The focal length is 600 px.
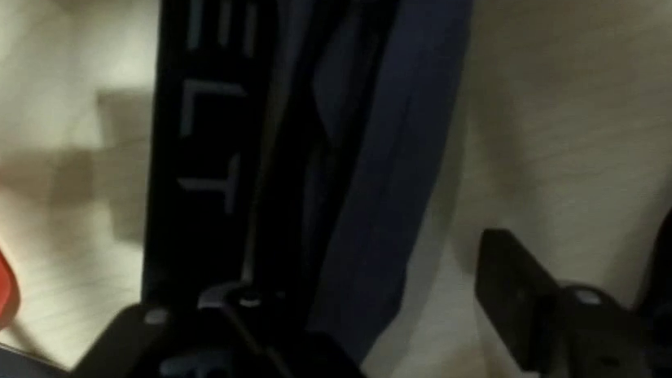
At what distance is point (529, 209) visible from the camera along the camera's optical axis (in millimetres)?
176

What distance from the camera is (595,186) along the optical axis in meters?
0.175

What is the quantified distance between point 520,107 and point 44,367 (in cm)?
16.0

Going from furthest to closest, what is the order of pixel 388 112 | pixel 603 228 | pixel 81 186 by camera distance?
pixel 603 228 → pixel 81 186 → pixel 388 112

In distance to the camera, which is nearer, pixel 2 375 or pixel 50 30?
pixel 50 30

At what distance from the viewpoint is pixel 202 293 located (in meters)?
0.156

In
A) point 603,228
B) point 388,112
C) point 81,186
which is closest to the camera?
point 388,112

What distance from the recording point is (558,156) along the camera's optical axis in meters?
0.171

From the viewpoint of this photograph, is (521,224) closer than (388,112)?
No

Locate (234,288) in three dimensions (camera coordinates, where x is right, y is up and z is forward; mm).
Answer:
(-24, -24, 140)

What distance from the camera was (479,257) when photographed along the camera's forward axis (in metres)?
0.171

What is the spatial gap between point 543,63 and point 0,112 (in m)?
0.141

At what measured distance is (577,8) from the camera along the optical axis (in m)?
0.156

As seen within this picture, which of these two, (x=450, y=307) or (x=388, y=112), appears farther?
(x=450, y=307)

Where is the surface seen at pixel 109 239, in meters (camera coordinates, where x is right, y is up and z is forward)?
(-0.065, -0.014, 0.167)

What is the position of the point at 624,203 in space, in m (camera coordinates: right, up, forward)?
(0.081, -0.004, 0.178)

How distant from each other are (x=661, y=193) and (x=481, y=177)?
0.052m

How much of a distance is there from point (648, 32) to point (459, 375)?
4.43 inches

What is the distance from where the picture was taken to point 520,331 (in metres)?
0.142

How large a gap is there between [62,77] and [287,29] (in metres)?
0.061

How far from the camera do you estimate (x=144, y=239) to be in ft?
0.513

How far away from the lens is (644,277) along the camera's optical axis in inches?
7.44
